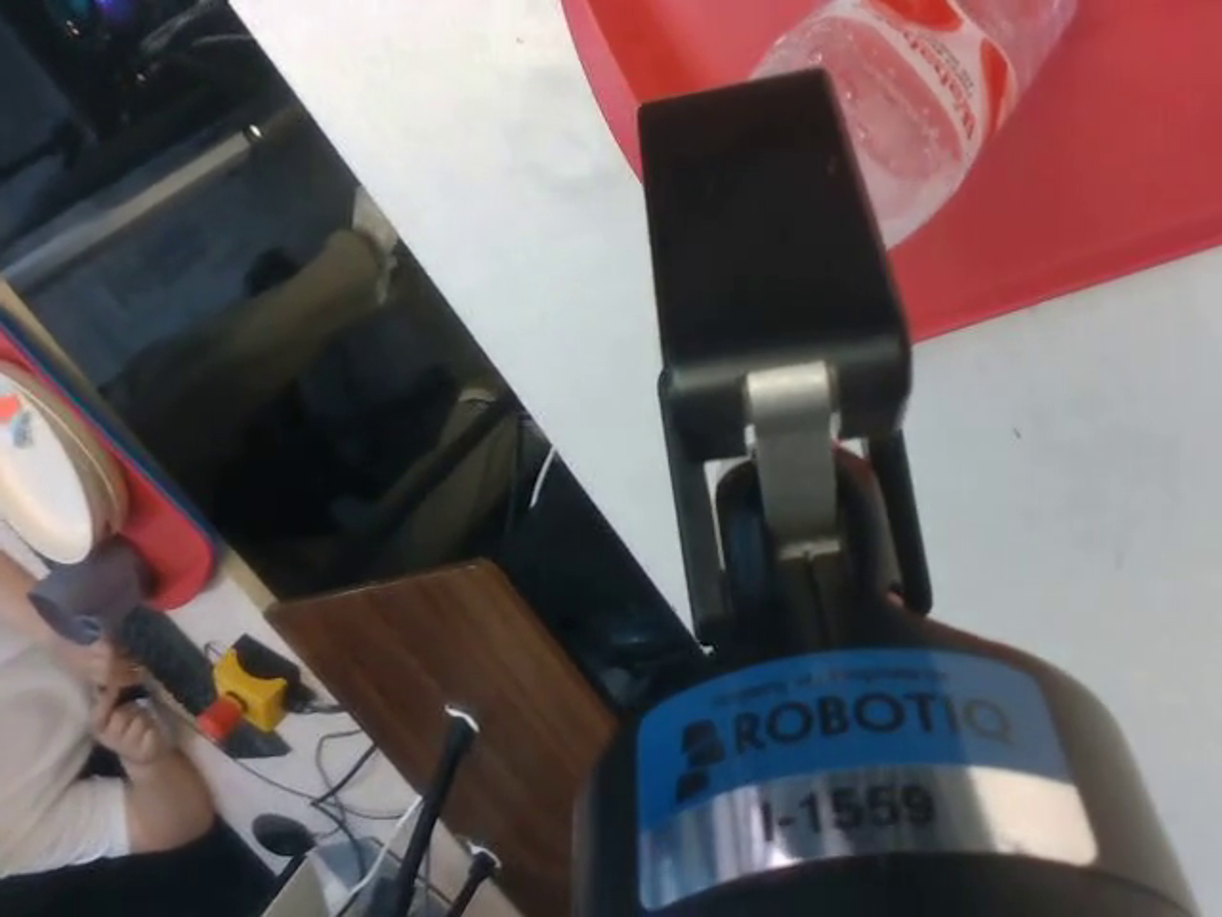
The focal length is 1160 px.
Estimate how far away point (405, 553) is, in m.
1.555
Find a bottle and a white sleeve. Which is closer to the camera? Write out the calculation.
Bottle: at (930, 75), depth ~ 31.9 cm
White sleeve: at (83, 826), depth ~ 173.4 cm
Compare the depths: 31.9 < 173.4
Closer to the camera: bottle
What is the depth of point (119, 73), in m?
1.337
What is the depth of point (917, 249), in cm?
52.3
